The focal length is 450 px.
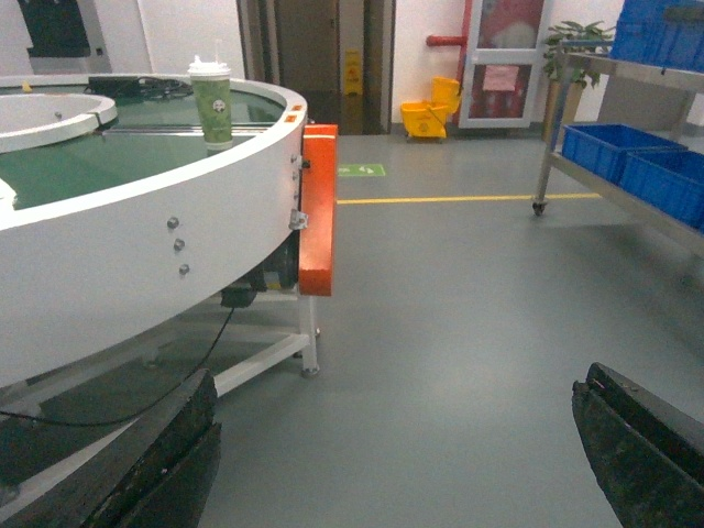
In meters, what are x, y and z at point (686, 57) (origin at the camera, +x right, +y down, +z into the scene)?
(1.270, -0.861, 1.748)

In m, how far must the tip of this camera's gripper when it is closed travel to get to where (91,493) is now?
0.06

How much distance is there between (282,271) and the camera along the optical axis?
1135 millimetres

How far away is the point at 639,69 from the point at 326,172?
154.6 centimetres

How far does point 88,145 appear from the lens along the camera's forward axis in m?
1.03

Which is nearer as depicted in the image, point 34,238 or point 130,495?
point 130,495

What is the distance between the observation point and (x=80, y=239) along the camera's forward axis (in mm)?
635

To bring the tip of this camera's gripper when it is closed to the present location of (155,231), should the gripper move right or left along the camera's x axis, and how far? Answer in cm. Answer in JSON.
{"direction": "left", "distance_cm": 34.3}

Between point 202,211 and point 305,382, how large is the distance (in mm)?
870

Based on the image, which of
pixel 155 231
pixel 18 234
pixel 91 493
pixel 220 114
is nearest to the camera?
pixel 91 493

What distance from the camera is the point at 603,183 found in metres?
2.08

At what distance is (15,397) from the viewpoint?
1205mm

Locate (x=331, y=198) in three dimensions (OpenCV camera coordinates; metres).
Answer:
(-0.080, -0.194, 1.119)

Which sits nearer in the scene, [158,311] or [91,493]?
[91,493]

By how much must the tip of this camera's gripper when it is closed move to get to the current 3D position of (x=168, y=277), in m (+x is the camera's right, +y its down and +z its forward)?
(-0.342, -0.019, 0.663)

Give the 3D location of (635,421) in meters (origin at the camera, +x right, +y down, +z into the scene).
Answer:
(0.052, 0.028, 0.086)

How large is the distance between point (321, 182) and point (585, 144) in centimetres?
169.8

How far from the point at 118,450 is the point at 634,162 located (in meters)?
2.26

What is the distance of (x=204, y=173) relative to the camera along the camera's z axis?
2.514 ft

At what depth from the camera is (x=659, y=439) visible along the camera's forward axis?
7.9 centimetres

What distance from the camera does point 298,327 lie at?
1.55 meters

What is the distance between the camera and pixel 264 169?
919 millimetres

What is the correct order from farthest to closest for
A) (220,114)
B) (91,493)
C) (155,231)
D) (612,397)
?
(220,114) → (155,231) → (612,397) → (91,493)

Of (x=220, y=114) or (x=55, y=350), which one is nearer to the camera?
(x=55, y=350)

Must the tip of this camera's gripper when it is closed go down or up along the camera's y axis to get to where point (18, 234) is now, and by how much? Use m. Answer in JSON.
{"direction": "up", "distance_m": 0.077}

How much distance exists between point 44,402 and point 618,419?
1.70 metres

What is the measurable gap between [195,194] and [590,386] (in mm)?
754
